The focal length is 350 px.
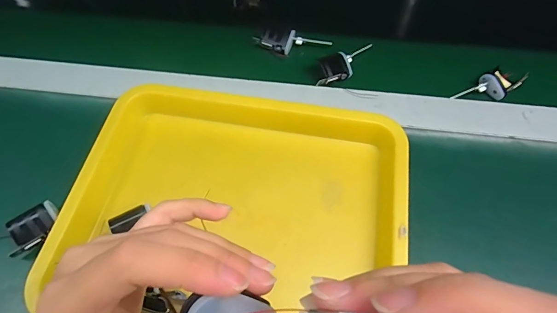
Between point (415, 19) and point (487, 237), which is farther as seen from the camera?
point (415, 19)

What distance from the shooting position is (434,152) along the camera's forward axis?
0.400 meters

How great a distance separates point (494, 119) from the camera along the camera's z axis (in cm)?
42.0

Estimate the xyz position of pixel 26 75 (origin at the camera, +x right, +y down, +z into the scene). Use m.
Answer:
(-0.346, -0.111, 0.486)

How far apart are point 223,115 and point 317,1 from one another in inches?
19.56

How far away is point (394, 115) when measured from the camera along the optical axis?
422mm

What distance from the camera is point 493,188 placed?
0.376 meters

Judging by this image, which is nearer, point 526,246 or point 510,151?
point 526,246

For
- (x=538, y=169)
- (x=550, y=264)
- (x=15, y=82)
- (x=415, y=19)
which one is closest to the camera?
(x=550, y=264)

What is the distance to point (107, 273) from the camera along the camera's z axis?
0.118 m

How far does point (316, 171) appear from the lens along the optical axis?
0.399 meters

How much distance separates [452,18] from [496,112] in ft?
1.234

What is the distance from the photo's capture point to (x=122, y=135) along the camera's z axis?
1.279ft

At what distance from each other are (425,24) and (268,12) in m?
0.341

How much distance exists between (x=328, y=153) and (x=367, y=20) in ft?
1.651

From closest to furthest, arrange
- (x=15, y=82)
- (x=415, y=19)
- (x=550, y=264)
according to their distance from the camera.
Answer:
(x=550, y=264) → (x=15, y=82) → (x=415, y=19)

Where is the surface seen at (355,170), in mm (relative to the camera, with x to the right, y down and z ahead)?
(84, 16, 389)

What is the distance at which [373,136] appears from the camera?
1.281 feet

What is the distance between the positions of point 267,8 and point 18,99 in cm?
53.5

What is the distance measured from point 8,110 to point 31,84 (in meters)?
0.065

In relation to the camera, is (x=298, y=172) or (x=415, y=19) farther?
(x=415, y=19)

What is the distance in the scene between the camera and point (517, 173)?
378mm

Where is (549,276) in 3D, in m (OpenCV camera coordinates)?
(0.257, 0.114, 0.337)
